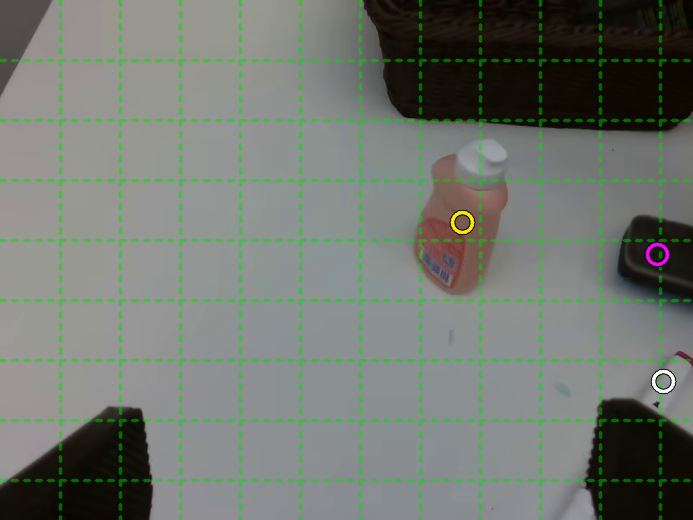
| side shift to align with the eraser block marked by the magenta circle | right: 8.0 inches |
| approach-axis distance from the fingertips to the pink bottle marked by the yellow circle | 10.0 inches |
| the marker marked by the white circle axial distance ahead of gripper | 9.2 inches |
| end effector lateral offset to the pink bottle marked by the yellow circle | right: 2.4 inches |
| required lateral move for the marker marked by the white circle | right |
